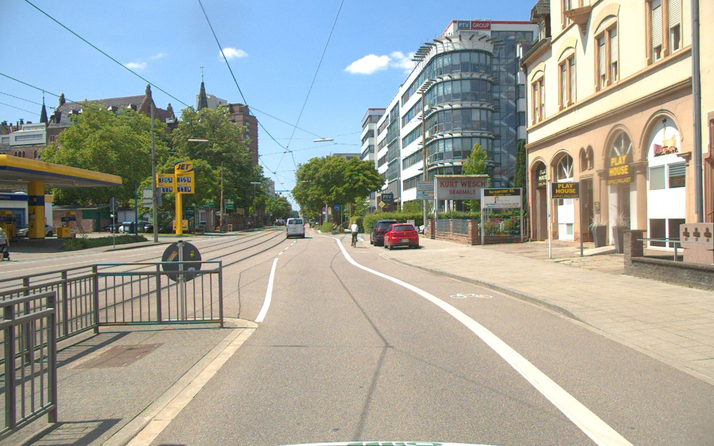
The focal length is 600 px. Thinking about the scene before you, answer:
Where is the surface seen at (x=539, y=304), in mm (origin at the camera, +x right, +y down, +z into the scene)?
(3218, 1483, 10955)

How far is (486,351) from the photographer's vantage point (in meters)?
7.07

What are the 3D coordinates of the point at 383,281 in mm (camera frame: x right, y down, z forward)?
(537, 1510, 15323)

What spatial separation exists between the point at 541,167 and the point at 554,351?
83.9 feet

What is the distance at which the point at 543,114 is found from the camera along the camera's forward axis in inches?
1193

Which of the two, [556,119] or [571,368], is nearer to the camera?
[571,368]

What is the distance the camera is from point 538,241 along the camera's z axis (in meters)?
28.9

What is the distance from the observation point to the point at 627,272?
14.3m

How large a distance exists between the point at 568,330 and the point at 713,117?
10.9 metres

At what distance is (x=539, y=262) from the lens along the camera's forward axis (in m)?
18.3

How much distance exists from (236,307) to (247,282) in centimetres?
439

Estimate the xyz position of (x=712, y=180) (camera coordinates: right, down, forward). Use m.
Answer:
(9.49, -1.00, 16.31)

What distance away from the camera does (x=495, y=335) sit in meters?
7.97

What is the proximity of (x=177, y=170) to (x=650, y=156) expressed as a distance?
5618 cm

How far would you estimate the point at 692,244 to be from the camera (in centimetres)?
1357

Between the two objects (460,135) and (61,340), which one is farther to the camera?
(460,135)

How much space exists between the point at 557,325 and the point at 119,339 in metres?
6.17

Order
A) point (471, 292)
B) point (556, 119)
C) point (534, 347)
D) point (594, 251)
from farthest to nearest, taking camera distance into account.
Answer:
point (556, 119) → point (594, 251) → point (471, 292) → point (534, 347)

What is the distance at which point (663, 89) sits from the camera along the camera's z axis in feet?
59.8

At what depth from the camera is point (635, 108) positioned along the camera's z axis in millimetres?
20255

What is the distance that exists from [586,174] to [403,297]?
15.6 metres

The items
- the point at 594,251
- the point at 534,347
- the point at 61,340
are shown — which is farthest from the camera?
the point at 594,251

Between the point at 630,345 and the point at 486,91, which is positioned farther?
the point at 486,91
